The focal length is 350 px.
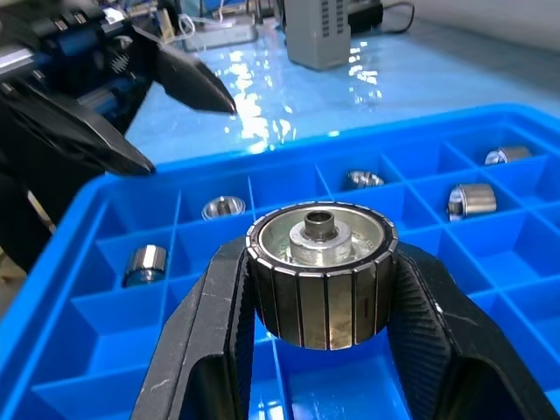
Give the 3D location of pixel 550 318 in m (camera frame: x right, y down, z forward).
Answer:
(0.143, 0.055, 0.175)

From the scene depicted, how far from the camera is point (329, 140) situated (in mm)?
259

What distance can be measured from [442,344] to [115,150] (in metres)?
0.134

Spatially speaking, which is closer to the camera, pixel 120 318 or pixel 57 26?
pixel 57 26

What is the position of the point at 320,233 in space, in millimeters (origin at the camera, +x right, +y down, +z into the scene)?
(11, 5, 82)

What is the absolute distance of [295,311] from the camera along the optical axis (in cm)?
7.7

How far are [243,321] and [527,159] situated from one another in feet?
0.831

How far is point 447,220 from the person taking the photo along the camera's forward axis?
0.238 meters

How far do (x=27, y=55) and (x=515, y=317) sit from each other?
0.245 metres

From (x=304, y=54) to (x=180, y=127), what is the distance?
307mm

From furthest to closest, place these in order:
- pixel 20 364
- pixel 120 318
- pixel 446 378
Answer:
pixel 120 318
pixel 20 364
pixel 446 378

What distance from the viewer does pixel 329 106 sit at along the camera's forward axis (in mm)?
479

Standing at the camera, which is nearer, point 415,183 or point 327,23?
point 415,183

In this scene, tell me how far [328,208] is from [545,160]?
222 mm

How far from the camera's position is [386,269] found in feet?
0.250

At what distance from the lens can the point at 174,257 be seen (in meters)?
0.217

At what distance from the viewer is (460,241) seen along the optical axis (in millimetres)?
206

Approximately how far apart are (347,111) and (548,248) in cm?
31.0

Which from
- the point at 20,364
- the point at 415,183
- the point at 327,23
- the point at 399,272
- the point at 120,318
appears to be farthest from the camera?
the point at 327,23

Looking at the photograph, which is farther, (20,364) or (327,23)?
(327,23)

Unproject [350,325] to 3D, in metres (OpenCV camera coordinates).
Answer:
(0.017, 0.026, 0.077)

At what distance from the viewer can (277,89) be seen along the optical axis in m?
0.572

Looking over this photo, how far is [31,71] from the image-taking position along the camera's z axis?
0.498 feet
